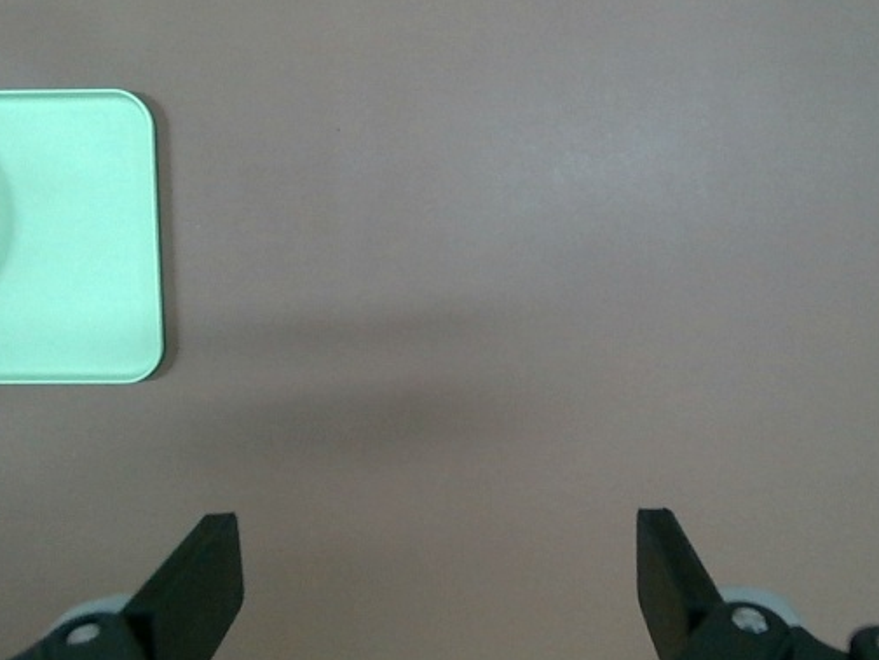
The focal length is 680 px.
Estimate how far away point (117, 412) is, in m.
0.62
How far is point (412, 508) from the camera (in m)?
0.62
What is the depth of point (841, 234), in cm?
59.9
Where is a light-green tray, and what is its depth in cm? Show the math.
Pixel: (54, 302)
Edge pixels: (42, 91), (42, 381)
Apparent size = 381 − 91 = 290 px
Actual size ≈ 26.5 cm
Distance = focal length × actual size / apparent size = 680 × 26.5 / 290 = 62.1 cm
